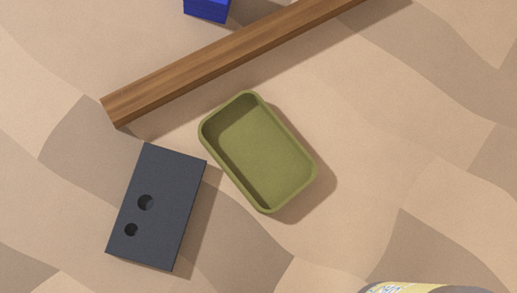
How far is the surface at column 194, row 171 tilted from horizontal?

Approx. 0°

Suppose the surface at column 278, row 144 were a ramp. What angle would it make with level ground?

Approx. 0°

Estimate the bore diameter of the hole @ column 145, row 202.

Approx. 0.010 metres

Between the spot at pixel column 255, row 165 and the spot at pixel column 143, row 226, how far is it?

Approx. 0.080 metres

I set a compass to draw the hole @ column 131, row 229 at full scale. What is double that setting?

Approx. 0.008 metres

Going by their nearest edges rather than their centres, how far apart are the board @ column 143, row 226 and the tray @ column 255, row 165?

Approx. 0.005 metres

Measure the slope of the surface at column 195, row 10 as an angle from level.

Approx. 90°

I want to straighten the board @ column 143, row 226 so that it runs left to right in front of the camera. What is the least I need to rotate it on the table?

Approx. 74°

